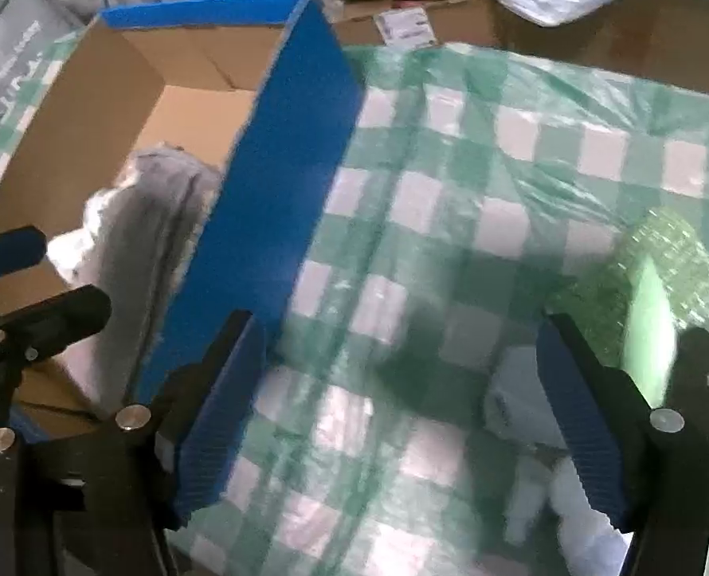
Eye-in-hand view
Q: For the spot at <585, 41> and the spot at <287, 132>, whose distance to the camera is larger? Tell me briefly.
A: That's the spot at <585, 41>.
Q: For the spot at <304, 207> and the spot at <641, 384>, whose distance to the camera is larger? Tell me briefly.
A: That's the spot at <304, 207>.
Q: Please report the distance between the lens and the spot at <400, 319>. Tell me briefly.
A: Roughly 0.286 m.
Q: Estimate how far the spot at <455, 523> lies from the spot at <469, 230> in the physical scene. Tell me briefly.
A: Roughly 0.175 m in a straight line.
Q: From the camera's point of view, is the spot at <455, 523> more than 0.1 m away?
A: yes
Q: How far apart are the spot at <585, 41> and the spot at <304, 207> in real space, point to point? Tell me briefly.
A: Just about 0.416 m.
Q: What is the true 3D distance from the spot at <400, 319> to the spot at <641, 384>? Tell me briefly.
A: The distance is about 0.143 m.
